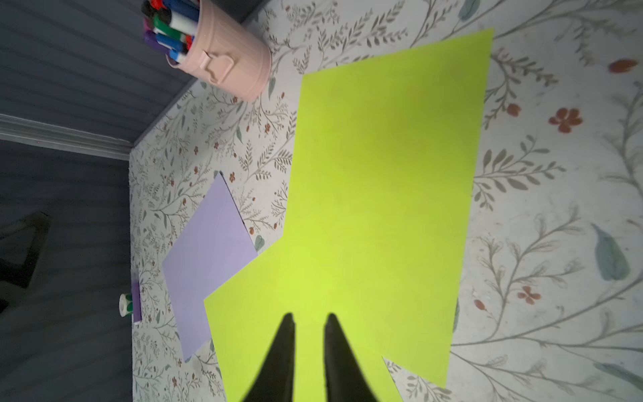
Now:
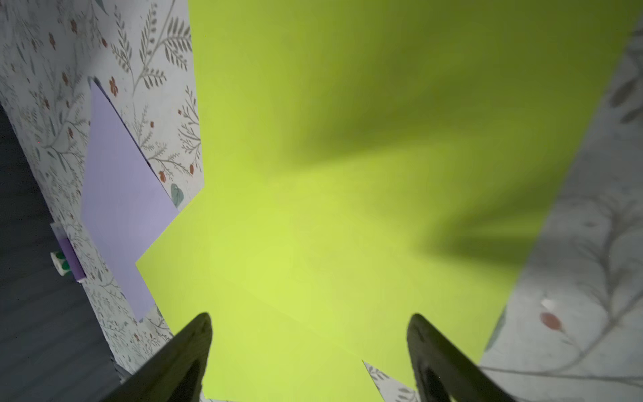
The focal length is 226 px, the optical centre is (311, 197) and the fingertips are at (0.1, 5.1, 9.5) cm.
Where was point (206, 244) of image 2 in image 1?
[274, 277]
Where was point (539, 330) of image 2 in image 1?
[476, 311]
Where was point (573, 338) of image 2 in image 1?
[491, 314]
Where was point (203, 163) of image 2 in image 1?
[284, 222]
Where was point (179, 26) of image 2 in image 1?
[286, 153]
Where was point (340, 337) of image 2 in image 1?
[367, 340]
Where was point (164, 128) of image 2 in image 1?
[262, 201]
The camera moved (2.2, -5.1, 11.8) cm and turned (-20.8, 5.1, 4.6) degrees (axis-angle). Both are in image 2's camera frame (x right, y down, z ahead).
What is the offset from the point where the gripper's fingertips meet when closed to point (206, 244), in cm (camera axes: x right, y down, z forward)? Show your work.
Same point in image 1: (274, 277)
Lens distortion: small
With the camera's turn undone = (274, 277) rotated by (20.8, -5.1, -4.6) degrees = (259, 196)
Disparity in x = 259 - 206 = 53 px
Pixels from centre = 259 - 311 = -52 px
Depth = (focal length * move right - pixels from centre * move ahead) / disparity = (226 * 2.2 - (-52) * 11.8) / 53 = (497.2 - (-613.6)) / 53 = 1110.8 / 53 = 21.0 cm
Right of the camera ≈ -9.7 cm
Down from the camera ≈ 4.1 cm
From the fingertips = (right, down, depth) - fingertips = (-9.7, 4.1, 21.0) - (0.1, 5.1, 9.5) = (-9.8, -1.0, 11.5) cm
Would the fingertips close on that exact spot? no
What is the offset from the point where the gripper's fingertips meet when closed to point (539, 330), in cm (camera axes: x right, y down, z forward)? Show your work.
Same point in image 1: (476, 311)
Lens distortion: small
With the camera's turn undone = (476, 311) rotated by (20.8, -5.1, -4.6) degrees = (438, 207)
Disparity in y = 207 - 330 = -123 px
Pixels from centre = 207 - 197 = 10 px
Depth = (focal length * move down - pixels from centre * move ahead) / disparity = (226 * (-5.1) - 10 * 11.8) / (-123) = (-1152.6 - 118) / (-123) = -1270.6 / (-123) = 10.3 cm
Right of the camera ≈ 10.4 cm
Down from the camera ≈ 5.7 cm
From the fingertips = (right, down, depth) - fingertips = (10.4, 5.7, 10.3) - (0.1, 5.1, 9.5) = (10.3, 0.6, 0.8) cm
Would the fingertips close on that exact spot? no
